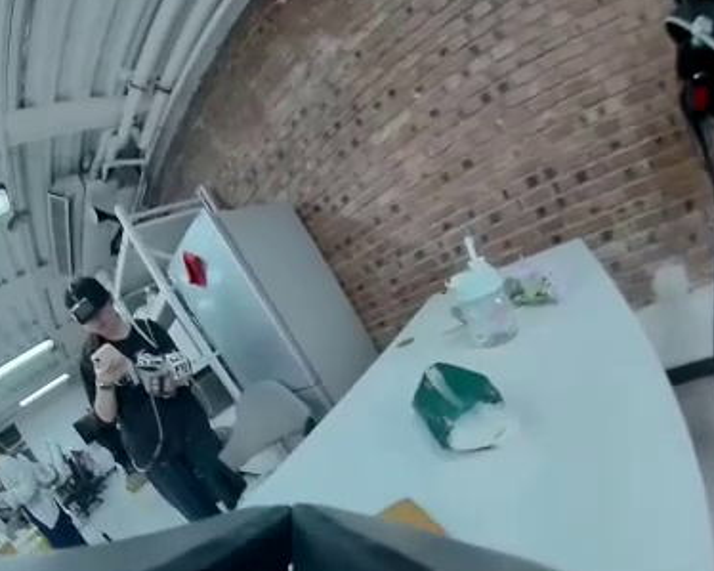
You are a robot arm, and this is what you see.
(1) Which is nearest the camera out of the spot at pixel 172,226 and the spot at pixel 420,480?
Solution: the spot at pixel 420,480
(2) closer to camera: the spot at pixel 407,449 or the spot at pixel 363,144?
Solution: the spot at pixel 407,449
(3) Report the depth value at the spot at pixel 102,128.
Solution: approx. 1.46 metres
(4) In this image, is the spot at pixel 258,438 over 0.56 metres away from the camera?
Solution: yes
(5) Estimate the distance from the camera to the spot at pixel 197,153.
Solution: approx. 1.80 metres
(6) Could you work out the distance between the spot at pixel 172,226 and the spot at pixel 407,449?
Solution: approx. 1.86 metres
